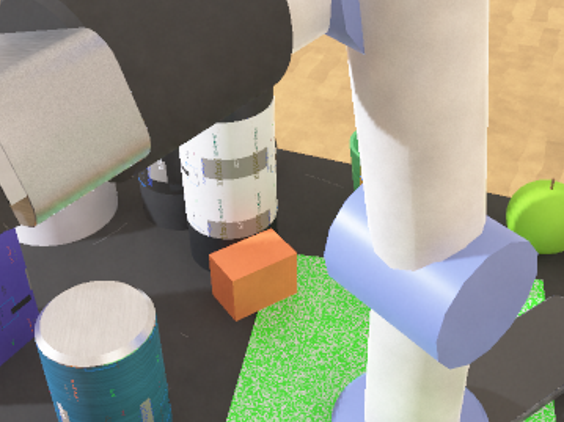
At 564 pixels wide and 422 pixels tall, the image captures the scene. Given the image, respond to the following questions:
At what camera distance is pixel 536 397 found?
58.9 cm

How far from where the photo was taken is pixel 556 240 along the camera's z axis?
2.270 ft

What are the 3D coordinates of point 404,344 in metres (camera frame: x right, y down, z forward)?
(0.067, 0.073, 0.460)

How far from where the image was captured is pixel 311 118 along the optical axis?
97.54 inches

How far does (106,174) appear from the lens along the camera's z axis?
25.0 cm

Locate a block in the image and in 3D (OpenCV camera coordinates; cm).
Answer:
(253,273), at (-2.2, 4.8, 64.7)

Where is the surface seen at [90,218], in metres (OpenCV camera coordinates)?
(-0.170, 0.007, 0.749)

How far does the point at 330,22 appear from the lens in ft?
1.097

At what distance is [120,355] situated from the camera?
500 millimetres

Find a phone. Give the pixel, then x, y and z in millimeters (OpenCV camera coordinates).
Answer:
(539, 361), at (188, 110, 615)

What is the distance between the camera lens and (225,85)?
28.9 centimetres

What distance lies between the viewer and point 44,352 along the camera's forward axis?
504 millimetres
